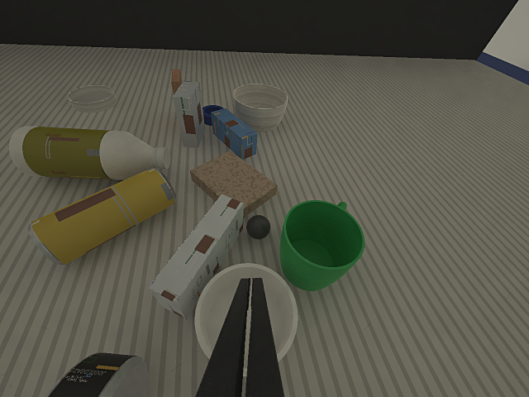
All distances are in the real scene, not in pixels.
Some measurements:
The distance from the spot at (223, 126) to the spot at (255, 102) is 146 millimeters.
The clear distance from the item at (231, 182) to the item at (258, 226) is 15 millimeters.
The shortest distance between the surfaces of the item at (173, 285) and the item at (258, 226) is 5 millimeters.
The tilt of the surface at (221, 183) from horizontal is 0°.
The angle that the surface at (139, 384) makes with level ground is 90°.
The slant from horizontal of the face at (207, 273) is 90°.
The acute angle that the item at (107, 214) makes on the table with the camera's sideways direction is 45°.
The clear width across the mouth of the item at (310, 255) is 73 millimeters.
